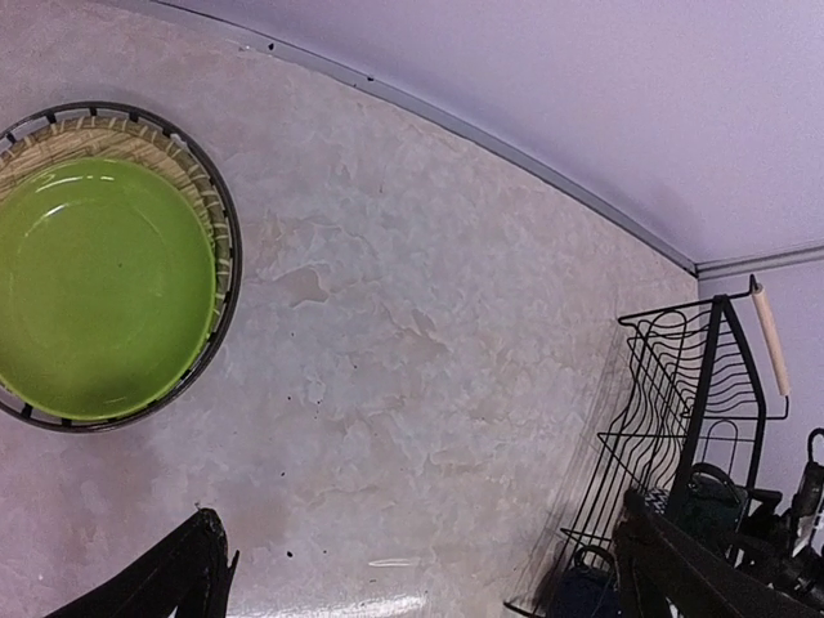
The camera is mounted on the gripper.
### Could you work out the full three-part move from my fingertips to the tan lattice plate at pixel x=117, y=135?
You'd move 18.4 cm left, 8.4 cm up and 19.0 cm forward.

